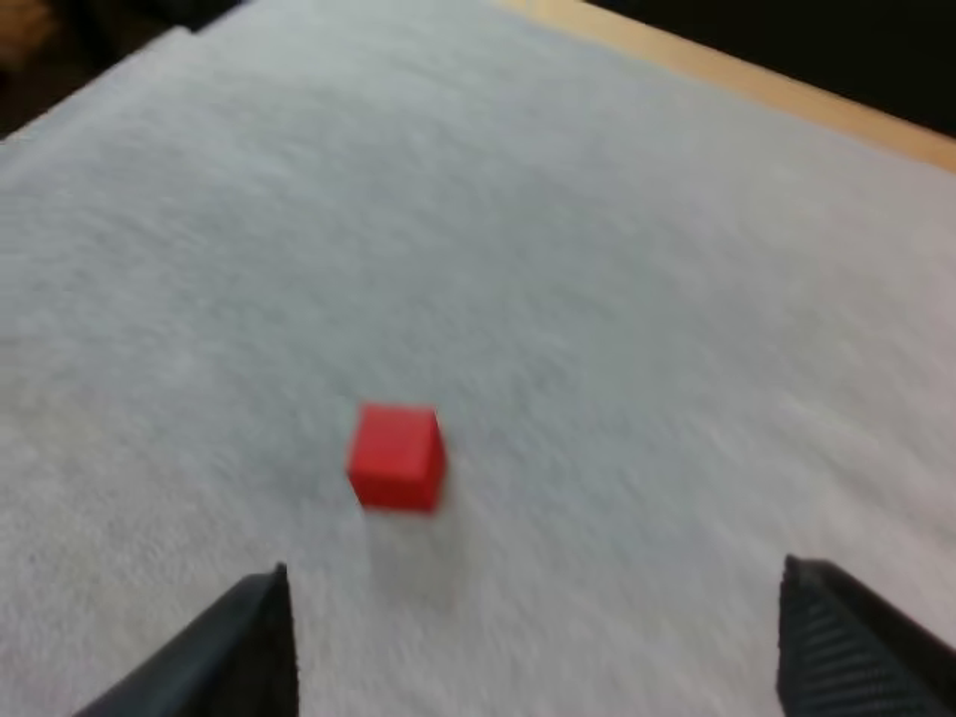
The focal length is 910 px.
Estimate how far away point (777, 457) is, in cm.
46.4
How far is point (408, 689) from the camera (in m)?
0.413
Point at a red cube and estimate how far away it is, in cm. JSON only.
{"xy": [399, 459], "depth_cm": 44.0}
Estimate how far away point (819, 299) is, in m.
0.521
